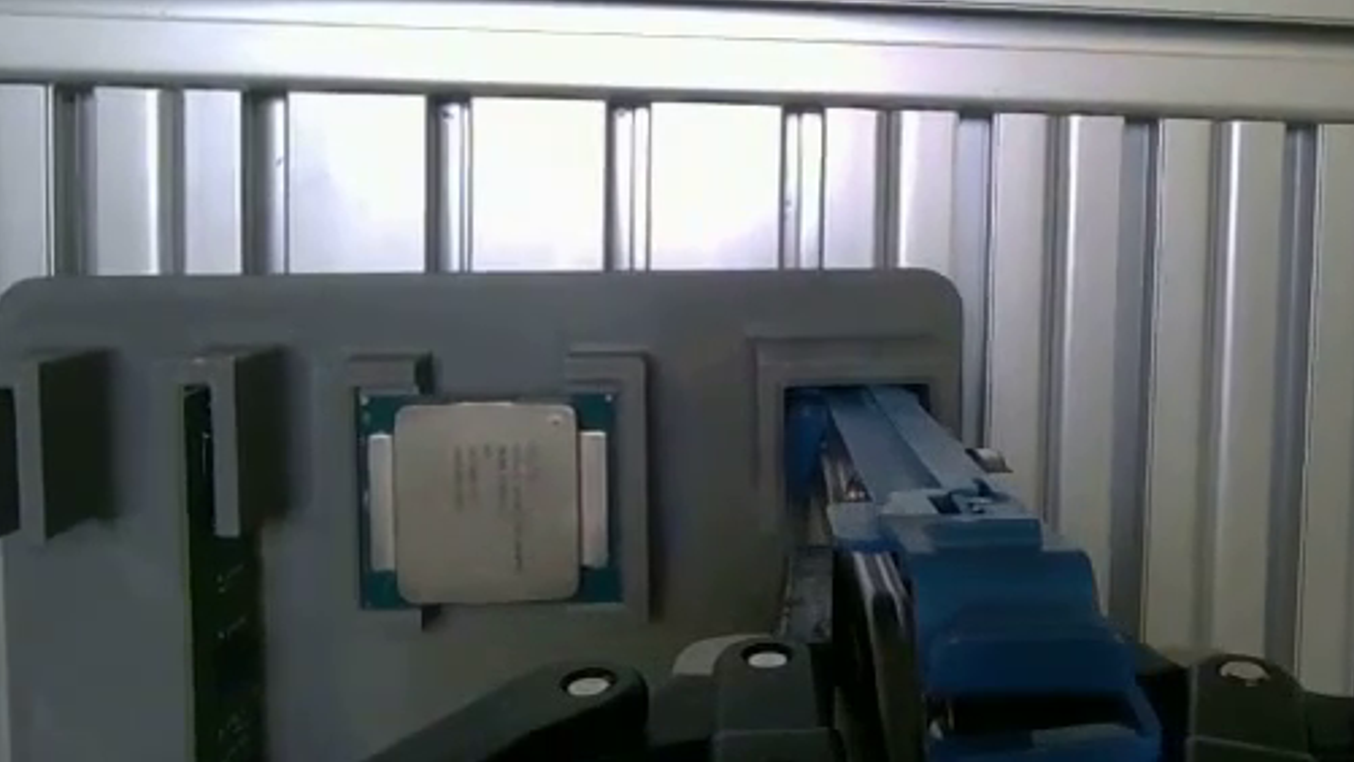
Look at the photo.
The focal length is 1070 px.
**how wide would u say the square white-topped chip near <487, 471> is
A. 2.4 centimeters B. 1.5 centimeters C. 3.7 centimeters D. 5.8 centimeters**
C

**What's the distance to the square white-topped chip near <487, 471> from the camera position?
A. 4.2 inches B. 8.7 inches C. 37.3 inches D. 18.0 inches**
B

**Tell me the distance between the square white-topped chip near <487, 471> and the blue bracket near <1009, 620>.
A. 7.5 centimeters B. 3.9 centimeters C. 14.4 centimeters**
C

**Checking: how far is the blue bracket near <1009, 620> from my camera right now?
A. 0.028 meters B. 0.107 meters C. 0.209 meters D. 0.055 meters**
B

